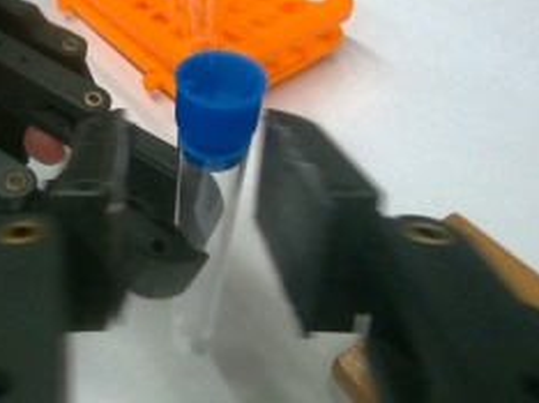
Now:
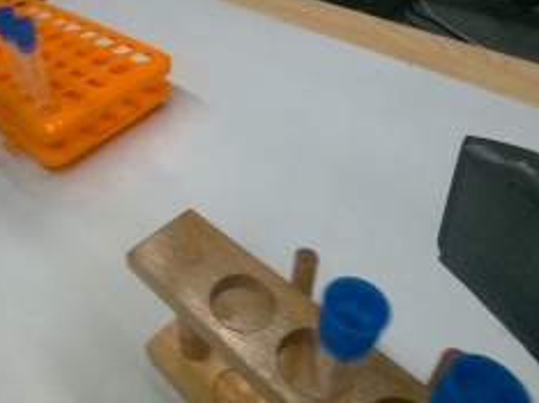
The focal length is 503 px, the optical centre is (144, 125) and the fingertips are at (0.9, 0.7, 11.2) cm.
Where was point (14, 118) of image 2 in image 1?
[158, 54]
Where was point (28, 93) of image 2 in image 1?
[182, 26]
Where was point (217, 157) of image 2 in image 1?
[403, 129]
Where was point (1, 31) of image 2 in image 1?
out of view
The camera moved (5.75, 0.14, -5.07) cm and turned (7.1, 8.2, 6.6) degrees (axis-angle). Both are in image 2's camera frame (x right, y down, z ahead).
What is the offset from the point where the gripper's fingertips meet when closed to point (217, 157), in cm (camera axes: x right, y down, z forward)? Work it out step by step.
Match in image 1: (403, 129)
Lens distortion: small
Without the rotation = (403, 129) rotated by (-7.1, -8.2, -6.6) degrees = (321, 165)
Parallax in x = 321 - 217 = 104 px
Pixels from centre = 321 - 144 = 177 px
Depth = (focal length * move right - pixels from centre * move ahead) / parallax = (503 * 5.75 - 177 * (-5.07)) / 104 = (2892.25 - (-897.39)) / 104 = 3789.64 / 104 = 36.4 cm
Right of the camera = (x - centre x) * depth / focal length = (217 - 144) * 36.4 / 503 = 5.3 cm
Down from the camera = (y - centre y) * depth / focal length = (157 - 125) * 36.4 / 503 = 2.3 cm
Offset = (right, down, depth) - fingertips = (5.3, 2.3, 36.4) - (0.9, 0.7, 11.2) = (4.4, 1.6, 25.2) cm
Between the fingers? no
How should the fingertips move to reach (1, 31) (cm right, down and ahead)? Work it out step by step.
Match in image 1: out of view, so can't triangulate
Depth by eye ≈ 31.5 cm
Right of the camera = (x - centre x) * depth / focal length = (1 - 144) * 31.5 / 503 = -9.0 cm
Down from the camera = (y - centre y) * depth / focal length = (31 - 125) * 31.5 / 503 = -5.9 cm
Offset = (right, down, depth) - fingertips = (-9.0, -5.9, 31.5) - (0.9, 0.7, 11.2) = (-9.9, -6.6, 20.3) cm
Between the fingers? no
